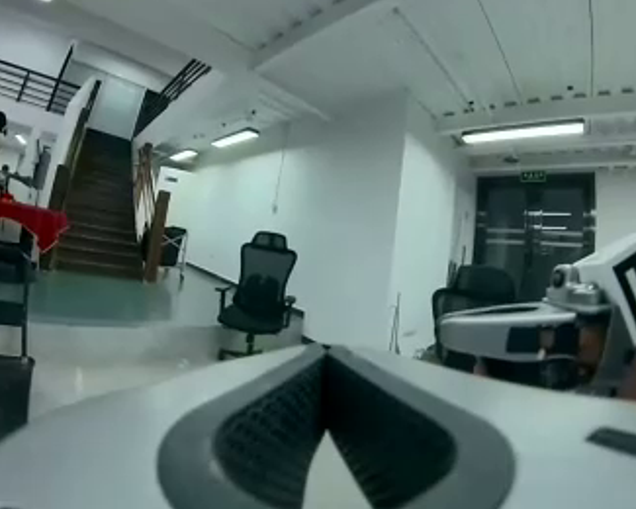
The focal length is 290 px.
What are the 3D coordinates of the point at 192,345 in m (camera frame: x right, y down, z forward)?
(-1.101, 0.827, 2.528)

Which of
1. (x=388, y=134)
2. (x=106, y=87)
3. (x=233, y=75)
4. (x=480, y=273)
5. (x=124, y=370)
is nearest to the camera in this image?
(x=480, y=273)

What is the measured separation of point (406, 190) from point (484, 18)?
1.663 m

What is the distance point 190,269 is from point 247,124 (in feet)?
9.942

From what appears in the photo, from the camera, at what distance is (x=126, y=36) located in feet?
17.668

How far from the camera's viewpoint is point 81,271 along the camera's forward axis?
3.328 m

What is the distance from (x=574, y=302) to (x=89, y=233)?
513.7 cm

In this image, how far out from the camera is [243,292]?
2649mm

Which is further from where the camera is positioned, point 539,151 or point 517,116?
point 539,151

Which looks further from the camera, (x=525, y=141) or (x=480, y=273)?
(x=525, y=141)

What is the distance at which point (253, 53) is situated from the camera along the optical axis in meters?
2.375

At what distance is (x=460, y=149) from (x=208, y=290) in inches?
165.24

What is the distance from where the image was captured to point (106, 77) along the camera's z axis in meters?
6.721

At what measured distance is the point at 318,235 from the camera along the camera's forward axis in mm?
3384

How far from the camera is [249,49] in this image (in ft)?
7.666

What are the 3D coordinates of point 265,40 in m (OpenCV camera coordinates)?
(-0.493, -1.892, 2.185)

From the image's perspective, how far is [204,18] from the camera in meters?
1.935
